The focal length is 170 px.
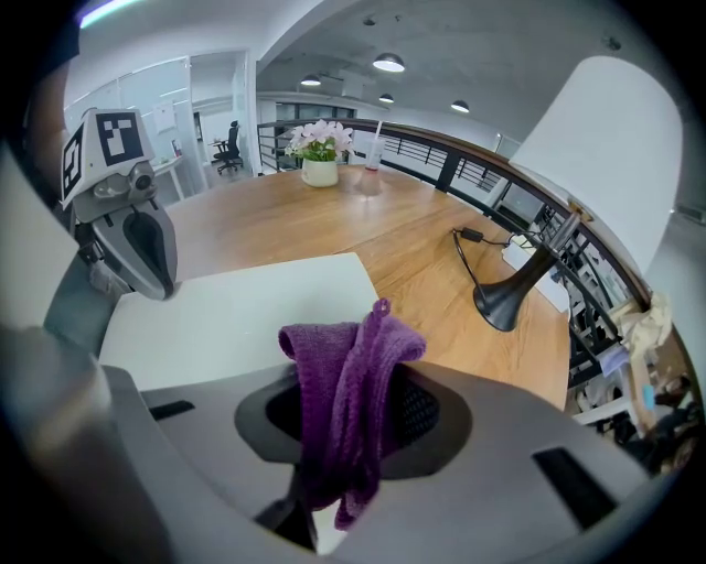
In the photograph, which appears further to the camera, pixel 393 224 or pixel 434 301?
pixel 393 224

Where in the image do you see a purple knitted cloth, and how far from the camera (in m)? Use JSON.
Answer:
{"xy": [346, 365], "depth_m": 0.087}

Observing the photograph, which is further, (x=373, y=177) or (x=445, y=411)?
(x=373, y=177)

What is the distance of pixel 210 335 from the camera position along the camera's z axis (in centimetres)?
10.9

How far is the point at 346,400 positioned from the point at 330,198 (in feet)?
1.474

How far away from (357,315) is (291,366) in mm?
67

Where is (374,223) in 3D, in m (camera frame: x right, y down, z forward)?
(0.043, -0.122, 0.361)

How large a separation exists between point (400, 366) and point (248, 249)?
294 mm

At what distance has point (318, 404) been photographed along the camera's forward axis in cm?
7.7

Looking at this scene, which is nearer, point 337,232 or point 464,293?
point 464,293

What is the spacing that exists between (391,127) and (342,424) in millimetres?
1021

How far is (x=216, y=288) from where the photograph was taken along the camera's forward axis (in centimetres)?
13.9

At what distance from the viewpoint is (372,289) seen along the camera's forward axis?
157 mm

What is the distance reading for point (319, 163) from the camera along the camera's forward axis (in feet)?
1.417

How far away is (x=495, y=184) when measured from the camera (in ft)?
10.651

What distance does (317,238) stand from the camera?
0.985ft

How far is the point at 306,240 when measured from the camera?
0.292 metres

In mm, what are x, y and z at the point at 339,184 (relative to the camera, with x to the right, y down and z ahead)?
(-53, -308, 508)
